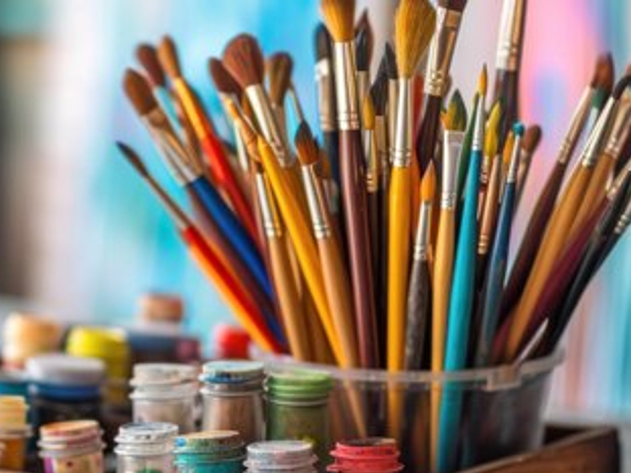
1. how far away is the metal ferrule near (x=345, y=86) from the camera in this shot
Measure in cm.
The depth is 121.8 centimeters.
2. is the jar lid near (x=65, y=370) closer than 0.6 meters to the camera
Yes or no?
no
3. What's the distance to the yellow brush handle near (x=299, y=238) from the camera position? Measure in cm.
123.5 centimeters or so.
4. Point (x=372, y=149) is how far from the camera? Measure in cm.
About 123.1 centimeters.
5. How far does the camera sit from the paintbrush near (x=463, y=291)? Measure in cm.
Roughly 121.7 centimeters.
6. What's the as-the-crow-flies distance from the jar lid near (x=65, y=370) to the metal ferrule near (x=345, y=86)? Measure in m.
They're about 0.209 meters apart.
